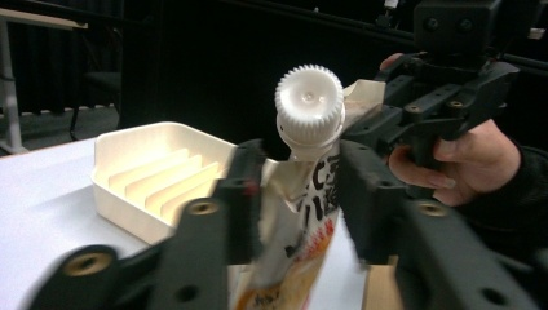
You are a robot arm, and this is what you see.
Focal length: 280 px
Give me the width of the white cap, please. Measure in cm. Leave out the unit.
2.8
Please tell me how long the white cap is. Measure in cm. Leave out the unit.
4.1
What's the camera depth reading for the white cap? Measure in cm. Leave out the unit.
12.1
